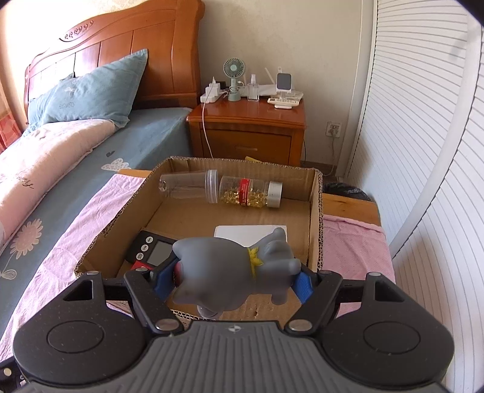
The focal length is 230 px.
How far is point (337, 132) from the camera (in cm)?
113.8
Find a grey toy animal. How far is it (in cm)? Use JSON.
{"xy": [230, 272], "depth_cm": 10.7}
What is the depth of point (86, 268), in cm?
21.5
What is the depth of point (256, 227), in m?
0.257
